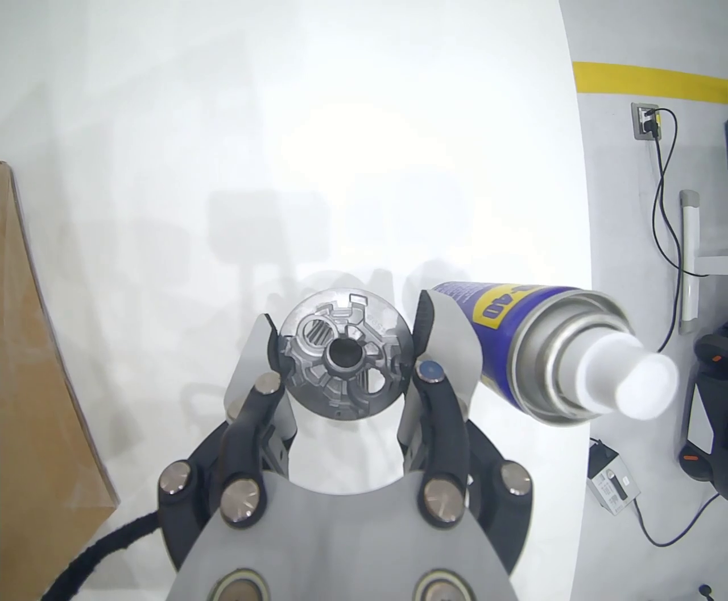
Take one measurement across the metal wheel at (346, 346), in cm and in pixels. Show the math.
Physical size ≈ 5.1 cm
Edge pixels: (346, 288), (346, 419)
Apparent size = 419 - 288 = 131 px
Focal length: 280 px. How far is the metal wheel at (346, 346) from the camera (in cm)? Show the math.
Distance from the camera = focal length · physical size / apparent size = 280 · 5.1 / 131 = 10.9 cm
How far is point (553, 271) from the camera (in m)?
0.175
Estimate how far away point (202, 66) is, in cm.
14.7
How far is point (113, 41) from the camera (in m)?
0.141
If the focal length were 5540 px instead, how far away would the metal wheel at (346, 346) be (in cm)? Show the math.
Distance from the camera = focal length · physical size / apparent size = 5540 · 5.1 / 131 = 215.7 cm
